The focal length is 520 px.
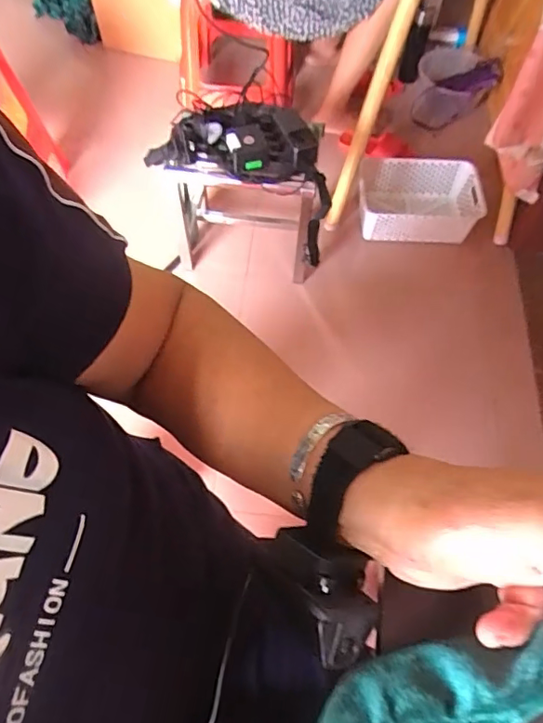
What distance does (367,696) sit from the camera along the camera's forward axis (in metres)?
0.25

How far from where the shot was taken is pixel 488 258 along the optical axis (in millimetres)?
1377

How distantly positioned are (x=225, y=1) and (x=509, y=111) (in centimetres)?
76.1

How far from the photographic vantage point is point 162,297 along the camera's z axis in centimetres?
31.8

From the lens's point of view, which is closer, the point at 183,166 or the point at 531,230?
the point at 183,166

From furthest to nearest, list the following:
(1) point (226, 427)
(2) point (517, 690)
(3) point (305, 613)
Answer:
(3) point (305, 613) → (1) point (226, 427) → (2) point (517, 690)

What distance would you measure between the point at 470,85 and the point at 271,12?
2.228 ft

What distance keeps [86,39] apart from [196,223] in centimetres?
87.2

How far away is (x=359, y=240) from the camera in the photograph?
1429mm

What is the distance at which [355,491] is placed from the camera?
0.22 metres

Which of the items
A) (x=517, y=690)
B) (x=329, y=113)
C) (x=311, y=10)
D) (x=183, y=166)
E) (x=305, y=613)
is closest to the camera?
(x=517, y=690)

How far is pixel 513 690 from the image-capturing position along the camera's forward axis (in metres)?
0.20

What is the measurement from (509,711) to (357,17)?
1583 mm

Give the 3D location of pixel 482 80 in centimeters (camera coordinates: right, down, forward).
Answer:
(63.9, -85.4, 156.8)

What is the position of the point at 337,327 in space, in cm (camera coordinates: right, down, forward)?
(18.3, -9.5, 144.2)

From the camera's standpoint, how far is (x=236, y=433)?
278 mm

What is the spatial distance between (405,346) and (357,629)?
117.5 centimetres

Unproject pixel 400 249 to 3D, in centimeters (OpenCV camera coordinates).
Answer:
(35.7, -31.0, 143.1)

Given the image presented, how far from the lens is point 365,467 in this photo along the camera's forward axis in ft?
0.74

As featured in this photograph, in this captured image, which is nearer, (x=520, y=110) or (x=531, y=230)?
(x=520, y=110)

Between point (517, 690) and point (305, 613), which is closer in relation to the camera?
point (517, 690)

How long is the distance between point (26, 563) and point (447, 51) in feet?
6.31

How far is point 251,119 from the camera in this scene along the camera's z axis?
111.0 centimetres
